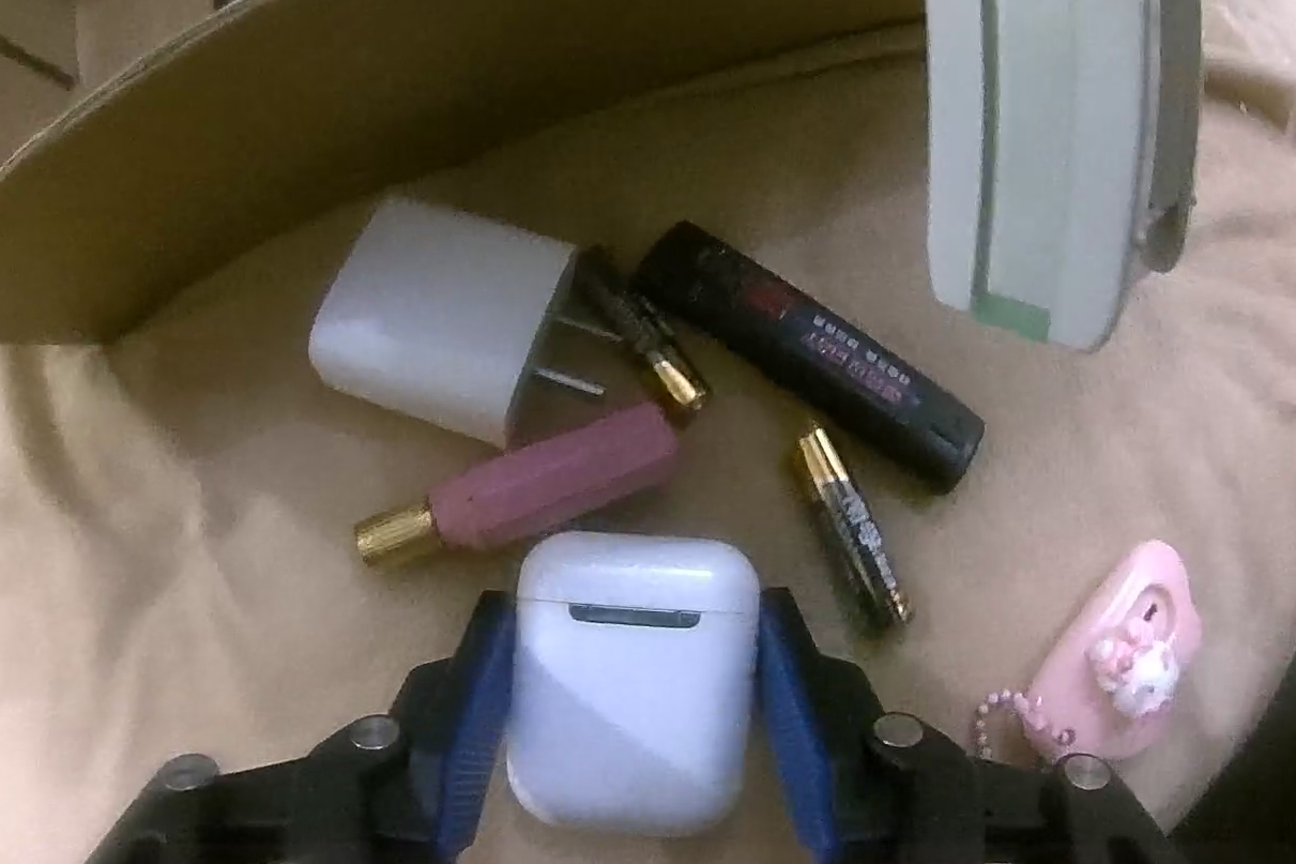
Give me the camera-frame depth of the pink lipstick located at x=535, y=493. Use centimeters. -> 11.9 cm
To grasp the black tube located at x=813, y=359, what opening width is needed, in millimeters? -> 19 mm
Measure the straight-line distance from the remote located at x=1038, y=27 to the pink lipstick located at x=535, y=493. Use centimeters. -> 10.5 cm
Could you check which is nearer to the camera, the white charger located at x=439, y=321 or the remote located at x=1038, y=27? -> the remote
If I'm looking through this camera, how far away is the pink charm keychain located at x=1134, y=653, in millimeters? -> 110 mm
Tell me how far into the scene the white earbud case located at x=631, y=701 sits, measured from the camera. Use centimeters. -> 10.0 cm
